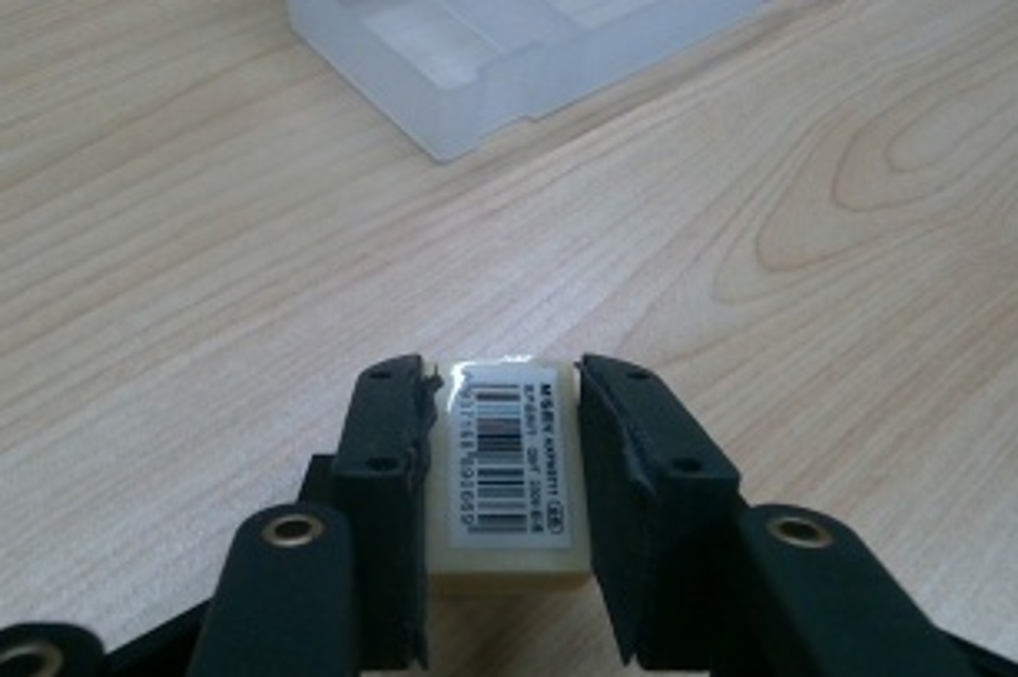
Edge to edge, the barcode label spans 1.4 cm.
Along the camera's viewing axis, the barcode label is 10.4 cm out.
The estimated distance from the barcode label at (505, 399) to the small cream barcoded block at (505, 496) is 1.6 cm.
The small cream barcoded block sits 9.4 cm from the camera.
